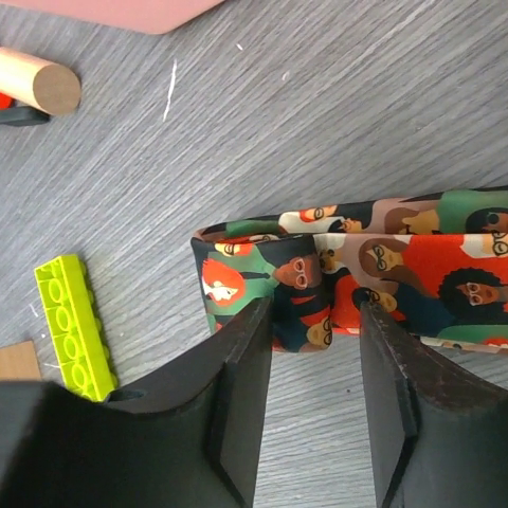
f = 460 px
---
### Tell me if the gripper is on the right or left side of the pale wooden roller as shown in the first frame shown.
right

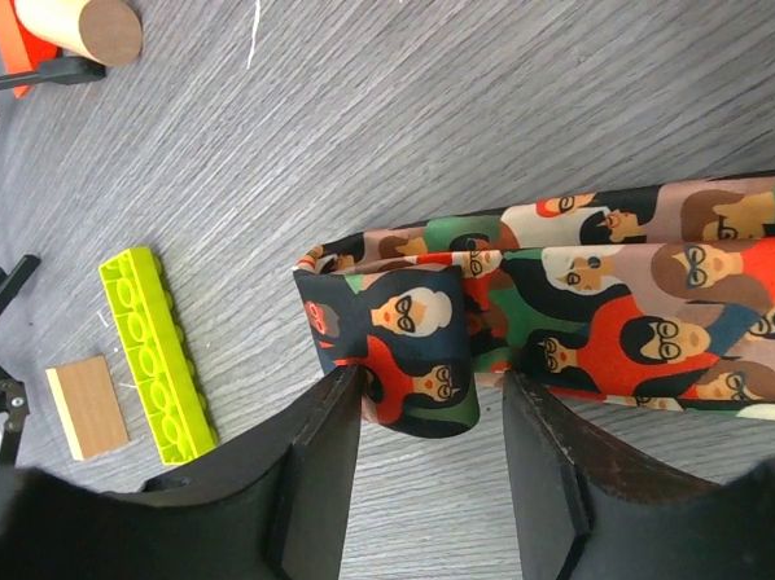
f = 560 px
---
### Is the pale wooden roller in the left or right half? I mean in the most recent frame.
left

